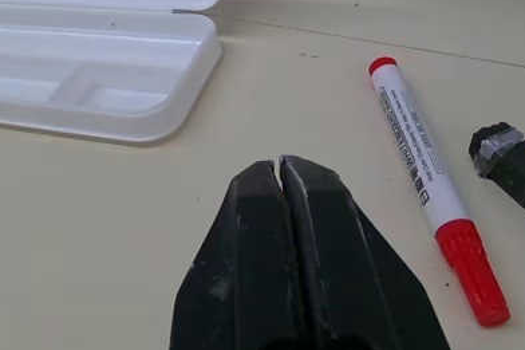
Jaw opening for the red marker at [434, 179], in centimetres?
roughly 1.3 centimetres
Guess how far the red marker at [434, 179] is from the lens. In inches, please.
roughly 7.5 inches
